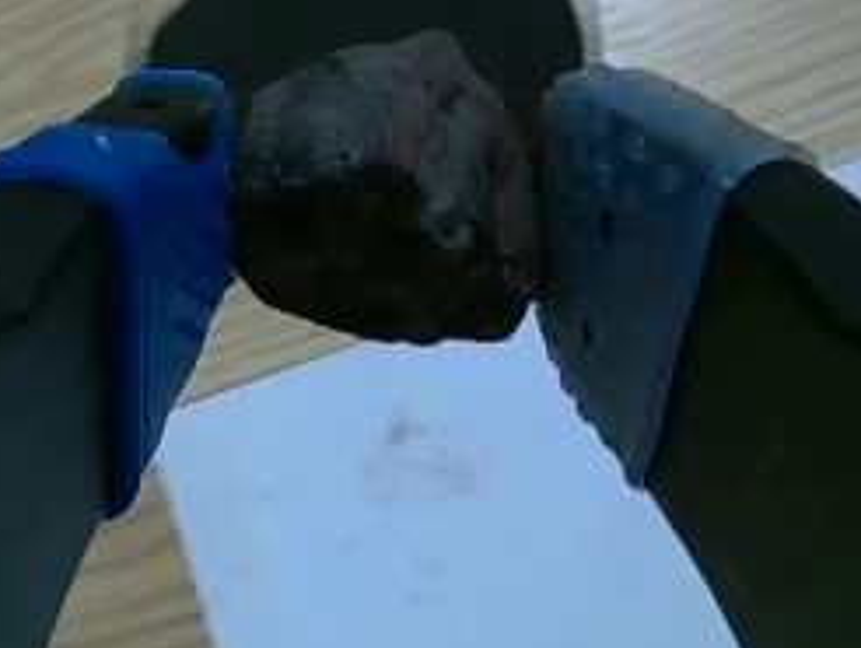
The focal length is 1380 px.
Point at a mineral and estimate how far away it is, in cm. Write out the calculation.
Location: (390, 187)
Endpoints: (232, 187), (537, 187)
Span in the image = 537 − 232 = 305 px
Physical span ≈ 3.1 cm
Distance from the camera = focal length × physical span ÷ span in the image = 1380 × 3.1 ÷ 305 = 14.0 cm
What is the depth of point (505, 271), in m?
0.135
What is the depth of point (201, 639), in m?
0.233
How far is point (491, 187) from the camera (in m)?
0.135
